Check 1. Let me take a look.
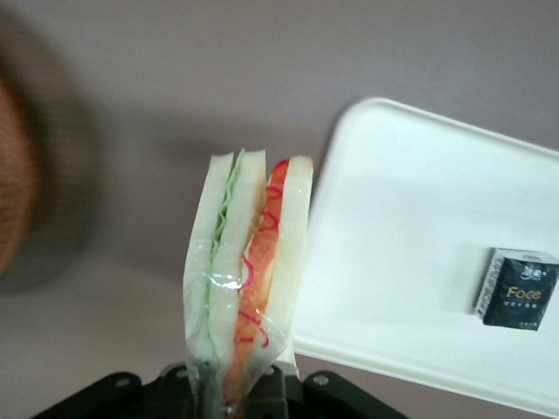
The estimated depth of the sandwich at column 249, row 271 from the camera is 13 centimeters.
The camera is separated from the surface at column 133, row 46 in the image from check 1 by 29 centimeters.
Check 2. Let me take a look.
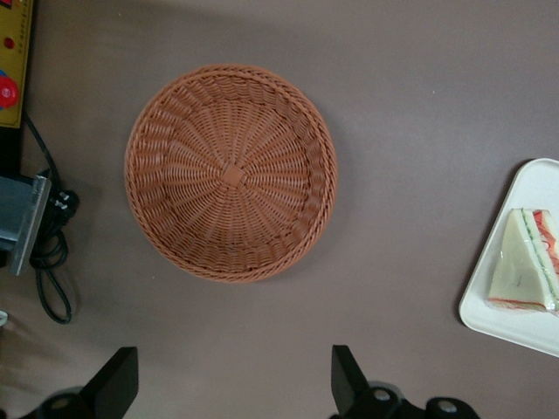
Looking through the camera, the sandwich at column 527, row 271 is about 44 centimeters away.
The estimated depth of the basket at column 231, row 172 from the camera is 49 centimeters.
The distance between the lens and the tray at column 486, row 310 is 50 centimeters.
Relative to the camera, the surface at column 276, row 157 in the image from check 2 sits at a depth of 48 centimeters.
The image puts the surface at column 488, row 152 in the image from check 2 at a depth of 47 centimeters.
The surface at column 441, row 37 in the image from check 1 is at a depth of 28 centimeters.
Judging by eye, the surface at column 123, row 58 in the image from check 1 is 29 centimeters from the camera.
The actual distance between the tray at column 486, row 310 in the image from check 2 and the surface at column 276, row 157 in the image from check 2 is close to 39 centimeters.
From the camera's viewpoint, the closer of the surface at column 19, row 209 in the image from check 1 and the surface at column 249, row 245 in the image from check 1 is the surface at column 249, row 245 in the image from check 1.
